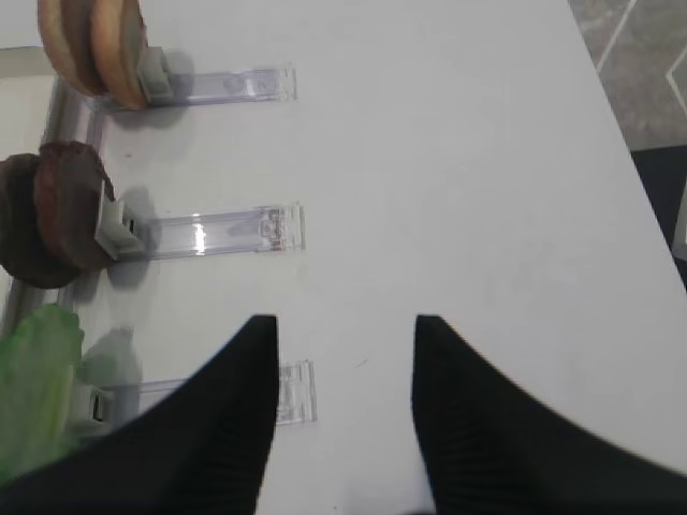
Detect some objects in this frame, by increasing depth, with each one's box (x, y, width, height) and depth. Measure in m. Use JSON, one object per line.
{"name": "green toy lettuce", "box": [0, 305, 84, 180], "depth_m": 0.280}
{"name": "brown toy patty", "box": [0, 154, 78, 135], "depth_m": 0.329}
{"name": "brown toy patty", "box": [33, 142, 81, 129], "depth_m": 0.334}
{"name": "clear plastic strip", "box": [103, 360, 214, 67], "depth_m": 0.349}
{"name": "clear plastic strip", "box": [120, 204, 185, 57], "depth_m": 0.409}
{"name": "clear plastic strip", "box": [101, 65, 195, 47], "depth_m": 0.474}

